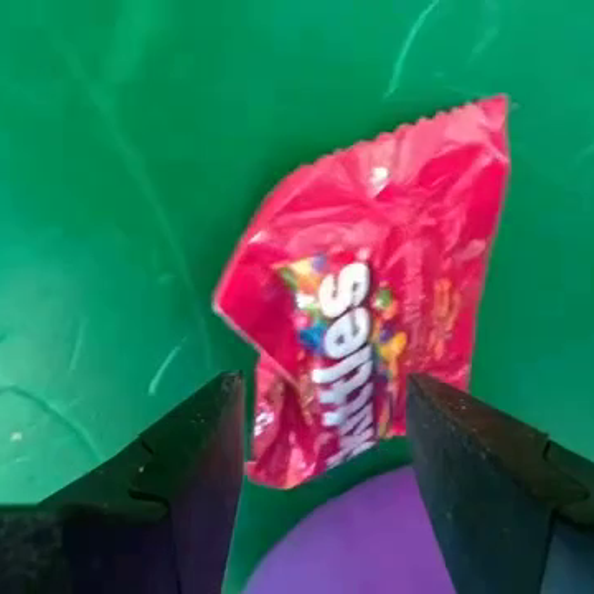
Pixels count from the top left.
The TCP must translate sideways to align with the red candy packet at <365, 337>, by 0.7cm to the right.
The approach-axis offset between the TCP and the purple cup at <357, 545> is 1.2cm.
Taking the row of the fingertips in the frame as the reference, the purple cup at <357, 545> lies below it.
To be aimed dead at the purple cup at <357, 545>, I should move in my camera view down.
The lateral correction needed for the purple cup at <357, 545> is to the right.
